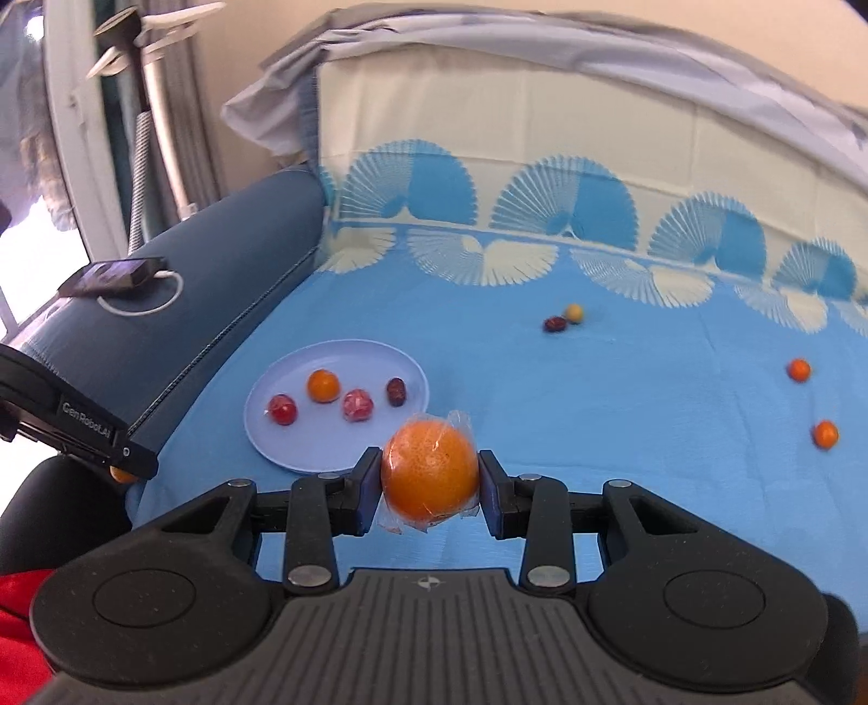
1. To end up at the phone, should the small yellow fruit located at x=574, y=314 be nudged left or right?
left
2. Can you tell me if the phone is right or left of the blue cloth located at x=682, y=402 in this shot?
left
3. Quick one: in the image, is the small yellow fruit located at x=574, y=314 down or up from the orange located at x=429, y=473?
up
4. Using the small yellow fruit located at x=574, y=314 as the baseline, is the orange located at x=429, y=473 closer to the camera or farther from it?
closer
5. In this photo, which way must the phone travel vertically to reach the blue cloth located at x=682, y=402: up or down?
down
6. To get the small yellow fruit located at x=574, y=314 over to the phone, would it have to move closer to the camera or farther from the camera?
closer
